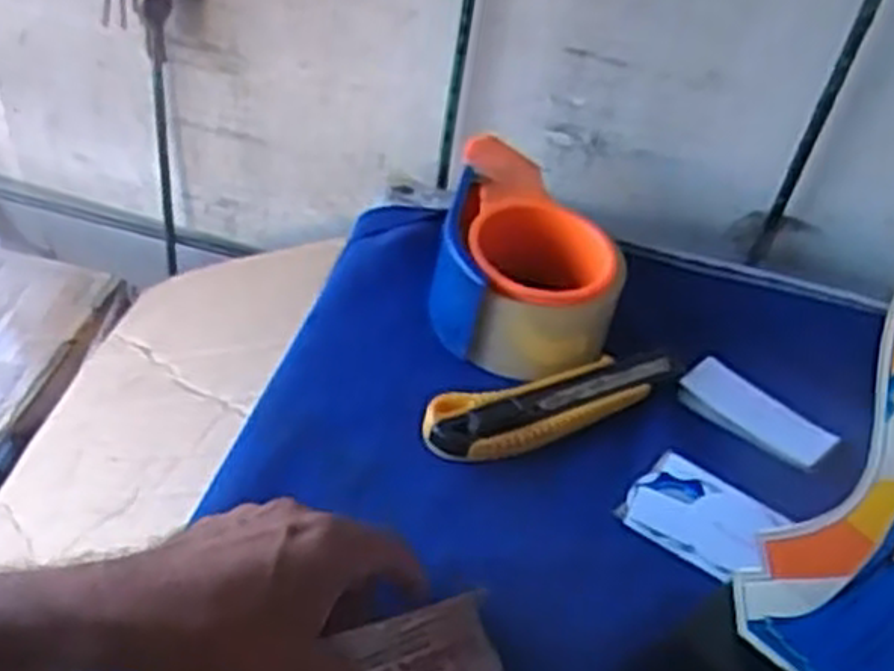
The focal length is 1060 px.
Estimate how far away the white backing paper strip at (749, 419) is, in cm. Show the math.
Opposite edges: (685, 372), (822, 460)
Real span parallel to the image plane ~ 8.6 cm
Apparent span = sqrt((822 - 685)**2 + (460 - 372)**2) = 163 px
Distance = focal length * real span / apparent span = 1060 * 8.6 / 163 = 55.9 cm
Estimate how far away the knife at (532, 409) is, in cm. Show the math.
Opposite edges: (421, 432), (669, 376)
Real span parallel to the image plane ~ 13.4 cm
Apparent span = sqrt((669 - 421)**2 + (432 - 376)**2) = 254 px
Distance = focal length * real span / apparent span = 1060 * 13.4 / 254 = 55.9 cm
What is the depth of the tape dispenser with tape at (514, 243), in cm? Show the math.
Opposite edges: (500, 138), (500, 377)
Real span parallel to the image plane ~ 13.7 cm
Apparent span = 377 - 138 = 239 px
Distance = focal length * real span / apparent span = 1060 * 13.7 / 239 = 60.8 cm
